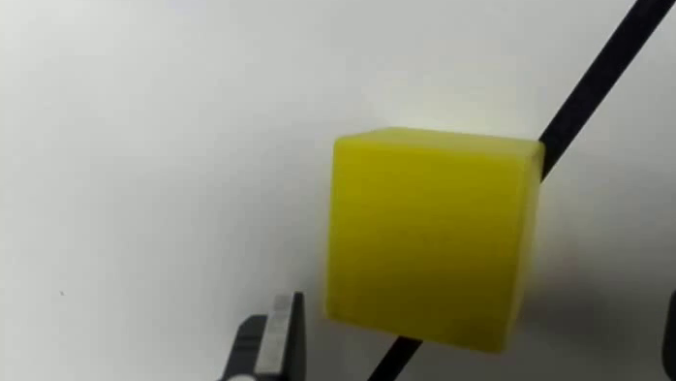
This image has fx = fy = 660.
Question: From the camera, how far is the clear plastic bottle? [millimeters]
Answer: not in frame

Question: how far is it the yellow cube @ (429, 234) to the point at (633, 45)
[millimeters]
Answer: 83 mm

